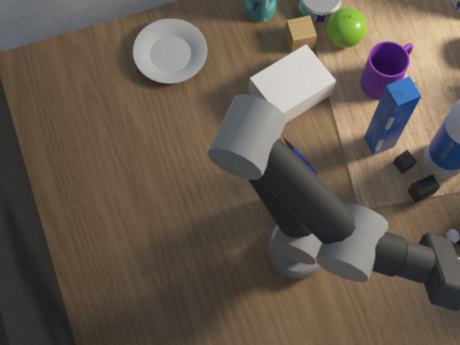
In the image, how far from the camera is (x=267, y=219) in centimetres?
141.4

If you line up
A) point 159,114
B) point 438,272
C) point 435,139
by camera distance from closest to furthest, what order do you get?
point 438,272, point 435,139, point 159,114

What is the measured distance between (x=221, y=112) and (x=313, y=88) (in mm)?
182

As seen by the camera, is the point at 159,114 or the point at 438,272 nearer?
the point at 438,272

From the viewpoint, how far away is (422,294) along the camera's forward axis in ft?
4.49

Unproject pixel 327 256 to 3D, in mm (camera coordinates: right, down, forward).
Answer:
(134, 115, 1071)

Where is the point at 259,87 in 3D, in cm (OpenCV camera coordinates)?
(5.5, -15.8, 144.6)

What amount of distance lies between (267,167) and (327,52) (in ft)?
1.92

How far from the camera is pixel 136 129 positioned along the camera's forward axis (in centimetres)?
147.6

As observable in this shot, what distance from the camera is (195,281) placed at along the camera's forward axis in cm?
137.0

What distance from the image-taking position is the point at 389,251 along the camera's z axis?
108.6 centimetres

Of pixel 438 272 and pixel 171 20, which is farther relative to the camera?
pixel 171 20

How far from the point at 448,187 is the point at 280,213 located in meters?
0.43

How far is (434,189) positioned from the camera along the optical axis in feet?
4.58

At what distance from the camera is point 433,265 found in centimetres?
110.0

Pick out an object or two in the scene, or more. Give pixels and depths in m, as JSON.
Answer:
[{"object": "box", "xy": [392, 115], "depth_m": 1.301}, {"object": "block", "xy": [423, 188], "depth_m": 1.397}]

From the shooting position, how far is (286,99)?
1.44 metres

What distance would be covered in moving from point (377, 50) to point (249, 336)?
0.58 m
